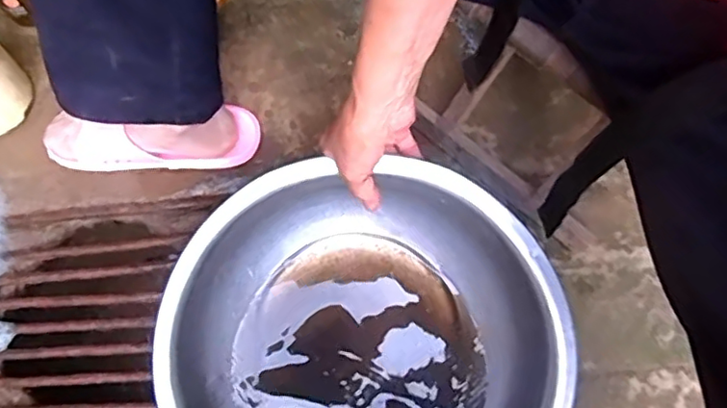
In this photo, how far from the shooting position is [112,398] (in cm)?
63.8

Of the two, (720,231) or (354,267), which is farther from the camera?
(354,267)

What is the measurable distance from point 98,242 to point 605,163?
0.538m

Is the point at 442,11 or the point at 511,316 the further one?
the point at 511,316

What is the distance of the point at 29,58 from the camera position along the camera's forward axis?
74.6cm

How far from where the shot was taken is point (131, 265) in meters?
0.682

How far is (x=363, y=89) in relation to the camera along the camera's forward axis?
0.460 meters

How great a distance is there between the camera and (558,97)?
0.762 meters

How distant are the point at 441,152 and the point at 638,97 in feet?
1.069

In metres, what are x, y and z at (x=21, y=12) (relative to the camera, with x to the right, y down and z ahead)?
(-0.425, -0.238, 0.728)

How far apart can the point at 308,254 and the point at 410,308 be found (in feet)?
0.391

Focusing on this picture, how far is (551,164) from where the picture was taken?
730 millimetres

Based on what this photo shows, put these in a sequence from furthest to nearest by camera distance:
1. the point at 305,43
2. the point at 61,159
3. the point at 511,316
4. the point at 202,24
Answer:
the point at 305,43 > the point at 61,159 > the point at 511,316 > the point at 202,24

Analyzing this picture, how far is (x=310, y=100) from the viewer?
2.449ft

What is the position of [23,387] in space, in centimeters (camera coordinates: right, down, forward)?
(-36.6, 19.8, 63.8)

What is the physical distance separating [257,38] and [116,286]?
1.150 ft

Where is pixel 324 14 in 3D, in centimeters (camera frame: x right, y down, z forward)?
(-5.2, -24.3, 78.5)

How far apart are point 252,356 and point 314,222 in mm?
149

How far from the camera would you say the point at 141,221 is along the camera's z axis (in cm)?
69.9

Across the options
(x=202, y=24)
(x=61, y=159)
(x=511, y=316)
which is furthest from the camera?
(x=61, y=159)

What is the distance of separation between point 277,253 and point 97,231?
230 mm

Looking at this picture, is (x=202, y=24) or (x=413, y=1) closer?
(x=413, y=1)

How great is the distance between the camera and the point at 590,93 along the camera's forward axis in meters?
0.495
